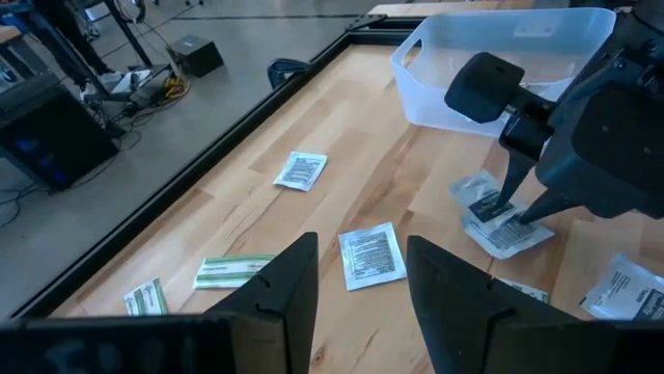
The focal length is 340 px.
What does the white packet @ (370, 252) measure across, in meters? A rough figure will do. About 0.05 m.
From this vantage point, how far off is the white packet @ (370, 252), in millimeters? Looks like 298 mm.
